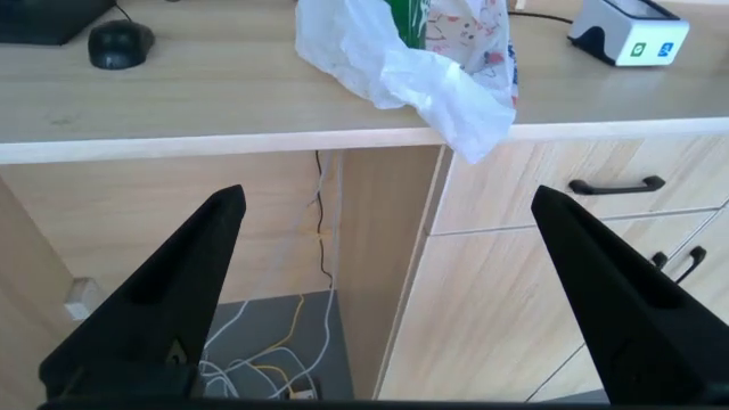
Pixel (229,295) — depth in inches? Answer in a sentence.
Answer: The distance between the camera and pixel (229,295) comes out to 46.6 inches.
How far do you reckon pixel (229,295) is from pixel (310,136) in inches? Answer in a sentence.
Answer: The distance separating pixel (229,295) and pixel (310,136) is roughly 39.8 inches.
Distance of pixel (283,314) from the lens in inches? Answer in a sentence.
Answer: Looking through the camera, pixel (283,314) is about 46.3 inches away.
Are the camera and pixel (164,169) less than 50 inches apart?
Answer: yes
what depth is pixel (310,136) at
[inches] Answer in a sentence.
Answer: The photo places pixel (310,136) at a depth of 12.2 inches.
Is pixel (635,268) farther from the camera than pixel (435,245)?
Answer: no
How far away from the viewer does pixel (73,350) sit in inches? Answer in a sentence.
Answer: Pixel (73,350) sits 2.7 inches from the camera.
